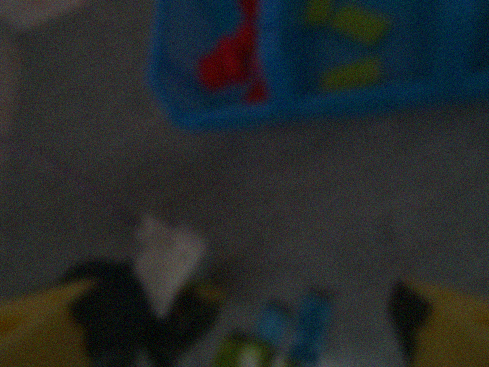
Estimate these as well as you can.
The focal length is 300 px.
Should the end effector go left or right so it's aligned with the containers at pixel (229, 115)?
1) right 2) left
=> 2) left
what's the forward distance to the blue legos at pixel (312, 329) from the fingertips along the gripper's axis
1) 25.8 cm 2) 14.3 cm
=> 2) 14.3 cm
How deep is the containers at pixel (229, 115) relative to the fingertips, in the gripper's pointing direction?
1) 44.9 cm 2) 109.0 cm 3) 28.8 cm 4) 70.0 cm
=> 3) 28.8 cm
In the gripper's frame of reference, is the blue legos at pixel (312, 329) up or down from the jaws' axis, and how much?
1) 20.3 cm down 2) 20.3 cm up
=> 1) 20.3 cm down
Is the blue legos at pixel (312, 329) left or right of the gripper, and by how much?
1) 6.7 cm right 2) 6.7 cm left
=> 1) 6.7 cm right
